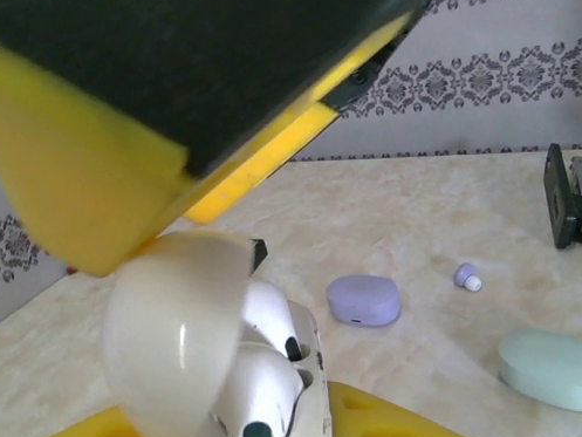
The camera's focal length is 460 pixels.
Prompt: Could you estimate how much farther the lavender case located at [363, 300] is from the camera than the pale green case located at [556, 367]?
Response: 0.093 meters

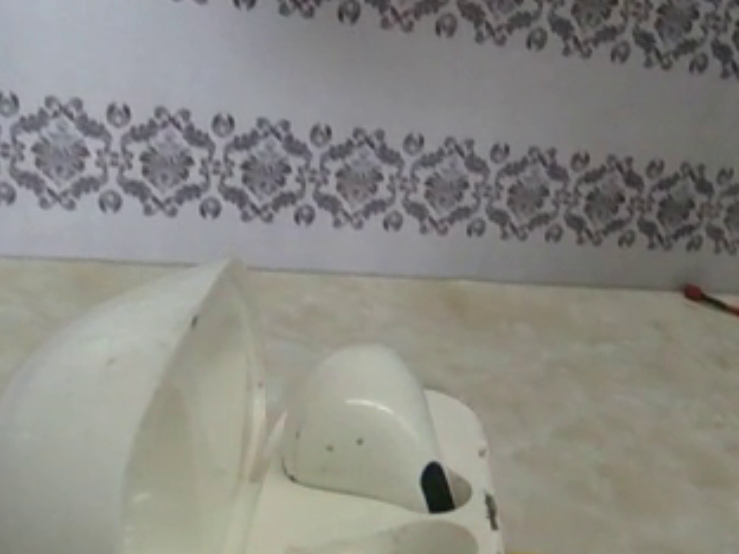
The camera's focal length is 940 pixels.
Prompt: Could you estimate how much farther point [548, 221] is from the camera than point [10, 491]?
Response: 0.588 meters

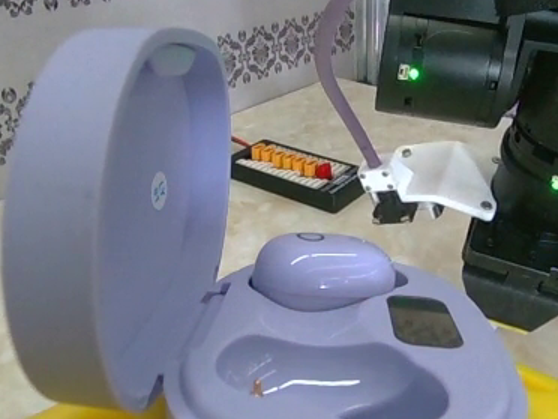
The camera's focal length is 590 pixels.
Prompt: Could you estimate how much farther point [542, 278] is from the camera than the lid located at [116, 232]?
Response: 0.220 meters

